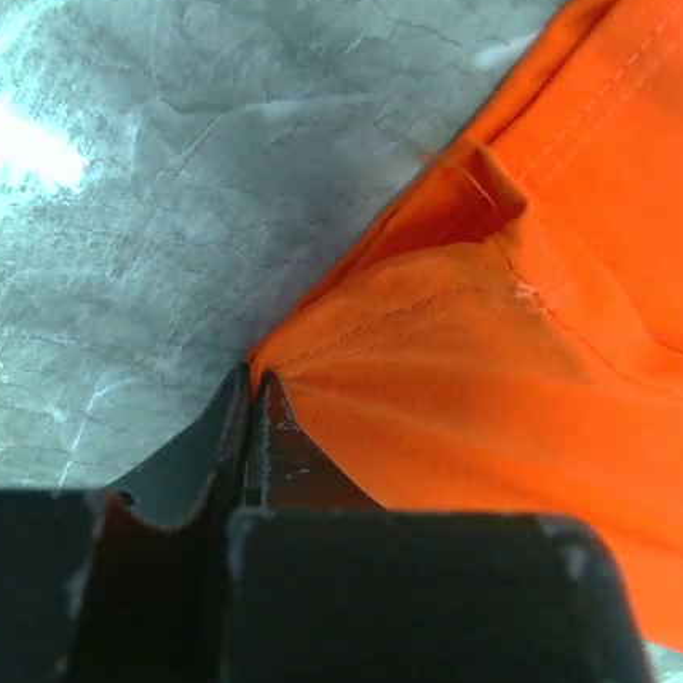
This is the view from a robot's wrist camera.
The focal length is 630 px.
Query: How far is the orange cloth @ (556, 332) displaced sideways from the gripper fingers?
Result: right by 7.0 cm
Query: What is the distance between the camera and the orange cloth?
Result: about 14.5 cm
